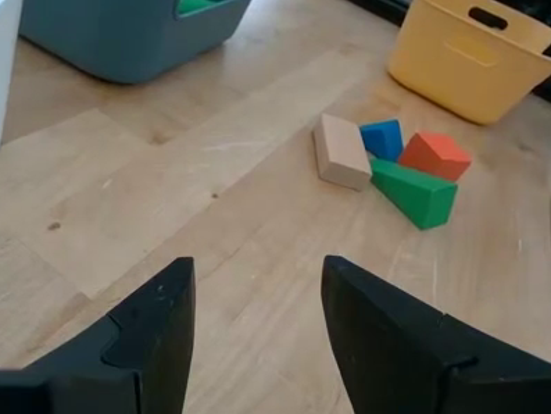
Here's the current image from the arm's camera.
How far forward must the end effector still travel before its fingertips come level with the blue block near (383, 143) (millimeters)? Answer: The blue block near (383, 143) is 216 mm ahead.
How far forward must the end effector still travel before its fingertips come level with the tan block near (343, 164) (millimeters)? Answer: The tan block near (343, 164) is 168 mm ahead.
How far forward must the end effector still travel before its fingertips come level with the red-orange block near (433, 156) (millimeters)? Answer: The red-orange block near (433, 156) is 188 mm ahead.
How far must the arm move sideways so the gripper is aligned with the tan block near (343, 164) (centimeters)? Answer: About 6.8 cm to the right.
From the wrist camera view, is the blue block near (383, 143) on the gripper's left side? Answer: No
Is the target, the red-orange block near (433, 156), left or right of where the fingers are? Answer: I'm going with right.
